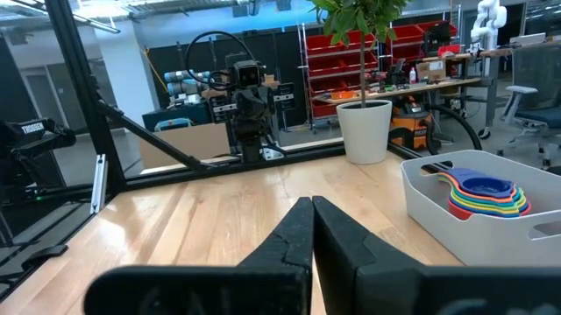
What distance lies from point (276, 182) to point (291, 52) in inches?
151.18

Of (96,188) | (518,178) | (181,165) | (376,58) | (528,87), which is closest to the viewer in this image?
(518,178)

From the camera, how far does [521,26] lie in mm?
4267

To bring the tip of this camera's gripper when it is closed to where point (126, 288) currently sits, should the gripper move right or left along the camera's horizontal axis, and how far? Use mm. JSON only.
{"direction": "left", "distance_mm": 30}

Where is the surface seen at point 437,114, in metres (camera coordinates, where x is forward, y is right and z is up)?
(3.412, 1.872, 0.562)

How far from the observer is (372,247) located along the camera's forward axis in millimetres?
67

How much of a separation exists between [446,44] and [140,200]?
13.639 ft

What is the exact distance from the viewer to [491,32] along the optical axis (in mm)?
2956

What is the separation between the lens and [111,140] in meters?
0.68

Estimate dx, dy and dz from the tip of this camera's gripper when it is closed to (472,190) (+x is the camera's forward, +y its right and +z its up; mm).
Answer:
(241, 226, -18)

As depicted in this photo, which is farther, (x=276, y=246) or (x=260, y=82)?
(x=260, y=82)

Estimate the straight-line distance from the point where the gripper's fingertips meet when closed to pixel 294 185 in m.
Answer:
0.52

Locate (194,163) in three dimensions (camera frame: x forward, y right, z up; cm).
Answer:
(74.0, -23.0, -0.7)

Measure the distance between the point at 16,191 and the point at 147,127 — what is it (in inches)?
70.36

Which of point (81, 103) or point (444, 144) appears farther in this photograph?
point (444, 144)

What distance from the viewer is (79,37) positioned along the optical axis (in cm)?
62.1

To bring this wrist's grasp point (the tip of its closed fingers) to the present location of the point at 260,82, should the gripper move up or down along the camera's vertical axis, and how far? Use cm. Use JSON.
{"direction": "up", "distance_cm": 18.3}

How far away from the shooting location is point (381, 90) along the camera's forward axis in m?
3.13

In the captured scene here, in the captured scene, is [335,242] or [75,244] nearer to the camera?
[335,242]

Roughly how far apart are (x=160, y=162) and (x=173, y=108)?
2.098 ft

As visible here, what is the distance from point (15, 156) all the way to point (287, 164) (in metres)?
0.63

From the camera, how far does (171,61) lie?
408.8 cm

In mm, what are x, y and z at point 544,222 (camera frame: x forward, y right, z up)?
(272, 253, -60)

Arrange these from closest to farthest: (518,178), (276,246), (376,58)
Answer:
1. (276,246)
2. (518,178)
3. (376,58)

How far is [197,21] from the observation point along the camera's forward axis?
14.097 ft

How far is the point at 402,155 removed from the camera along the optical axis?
694mm

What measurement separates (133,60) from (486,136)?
4860mm
